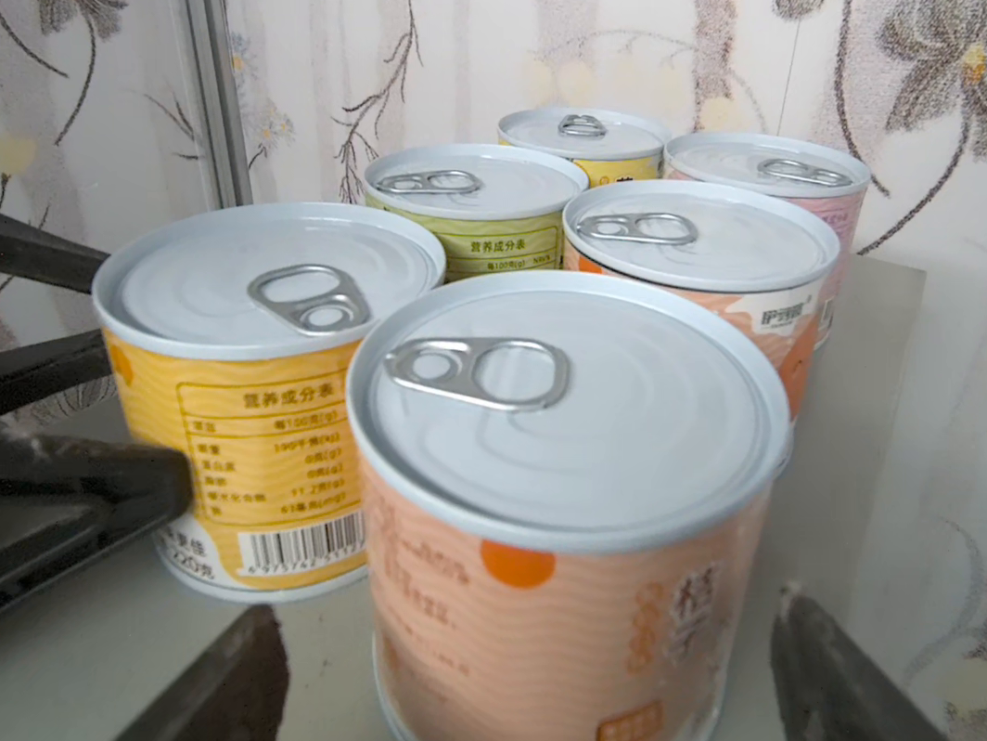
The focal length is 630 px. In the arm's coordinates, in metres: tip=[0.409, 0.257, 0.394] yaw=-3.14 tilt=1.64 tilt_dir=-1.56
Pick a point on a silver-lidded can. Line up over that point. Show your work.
Silver-lidded can: pixel (569, 417)
Going straight down, the gripper lands at: (520, 640)
Gap right in the picture ≈ 0.007 m
Gap up in the picture ≈ 0.020 m
Picture right, in the arm's axes = (cos(yaw), sin(yaw)) = (cos(-3.14), sin(-3.14)) = (-1.000, -0.002)
Picture up, in the arm's axes = (-sin(yaw), cos(yaw)) = (0.002, -1.000)
Move = gap right × picture right + gap up × picture up = 0.007 × (-1.000, -0.002) + 0.020 × (0.002, -1.000) = (-0.007, -0.020) m
Goal = tip + move = (0.409, 0.257) + (-0.007, -0.020) = (0.402, 0.237) m
Length of the move = √((-0.007)² + (-0.020)²) = 0.021 m
Lined up before moving (within 0.02 m)? 0.021 ≥ 0.02, so no
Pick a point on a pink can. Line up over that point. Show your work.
Pink can: pixel (791, 170)
Going straight down, the gripper lands at: (520, 640)
Gap right in the picture ≈ 0.100 m
Gap up in the picture ≈ 0.165 m
Picture right, in the arm's axes = (cos(yaw), sin(yaw)) = (cos(-3.14), sin(-3.14)) = (-1.000, -0.002)
Picture up, in the arm's axes = (-sin(yaw), cos(yaw)) = (0.002, -1.000)
Move = gap right × picture right + gap up × picture up = 0.100 × (-1.000, -0.002) + 0.165 × (0.002, -1.000) = (-0.100, -0.165) m
Goal = tip + move = (0.409, 0.257) + (-0.100, -0.165) = (0.309, 0.092) m
Length of the move = √((-0.100)² + (-0.165)²) = 0.193 m
Lined up before moving (within 0.02 m)? 0.193 ≥ 0.02, so no
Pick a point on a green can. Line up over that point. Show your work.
Green can: pixel (488, 197)
Going straight down, the gripper lands at: (520, 640)
Gap right in the picture ≈ -0.012 m
Gap up in the picture ≈ 0.127 m
Picture right, in the arm's axes = (cos(yaw), sin(yaw)) = (cos(-3.14), sin(-3.14)) = (-1.000, -0.002)
Picture up, in the arm's axes = (-sin(yaw), cos(yaw)) = (0.002, -1.000)
Move = gap right × picture right + gap up × picture up = -0.012 × (-1.000, -0.002) + 0.127 × (0.002, -1.000) = (0.012, -0.127) m
Goal = tip + move = (0.409, 0.257) + (0.012, -0.127) = (0.421, 0.130) m
Length of the move = √(0.012² + (-0.127)²) = 0.128 m
Lined up before moving (within 0.02 m)? 0.128 ≥ 0.02, so no
